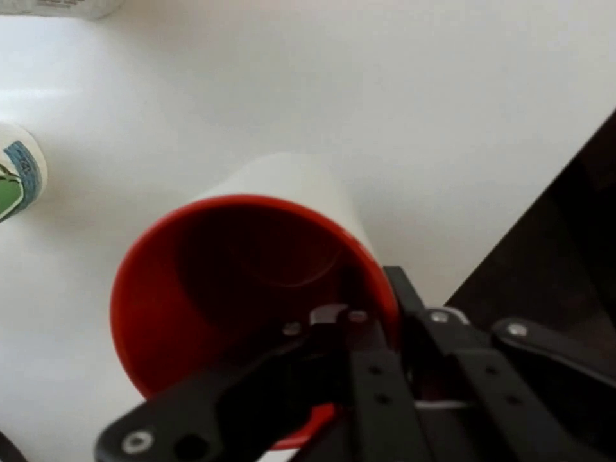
Question: Do you think the point at 407,437 or the point at 523,60 is closer to the camera? Tell me briefly.
Answer: The point at 407,437 is nearer the lens.

Question: Please tell me the depth of the point at 196,400 as seen from the camera. A rough figure will do. Tell me briefly.
Answer: Around 9 centimetres.

Question: When you look at this picture and think about how far things are from the camera, which would you say is nearer, the point at 423,183 or the point at 586,369? Tell me briefly.
Answer: The point at 586,369, by the look of it.

Question: Checking: how far is the point at 479,85 from my camera right now? A rough figure will do. Tell me briefly.
Answer: Close to 25 centimetres.

Question: How far into the scene is the point at 437,185, counting from the camera? A rough figure will do. Tell me briefly.
Answer: 27 centimetres, roughly.

Question: Estimate the distance that separates the point at 523,60 and the point at 586,369. A rough figure will do. Tell me briefly.
Answer: Approximately 19 centimetres.

